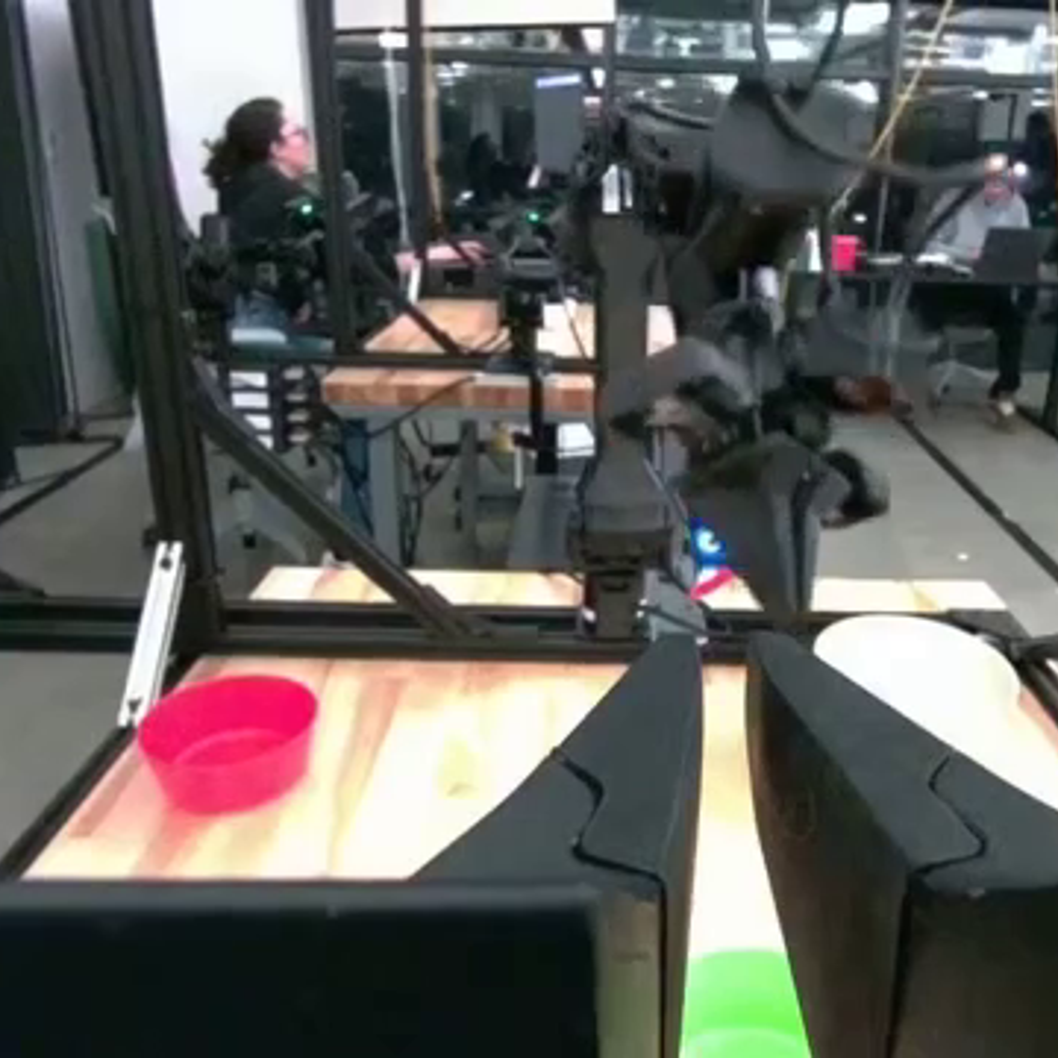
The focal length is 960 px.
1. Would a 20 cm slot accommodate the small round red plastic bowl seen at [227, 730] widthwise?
Yep.
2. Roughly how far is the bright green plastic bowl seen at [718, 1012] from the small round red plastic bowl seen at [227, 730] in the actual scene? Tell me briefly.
Looks like 42.7 cm.
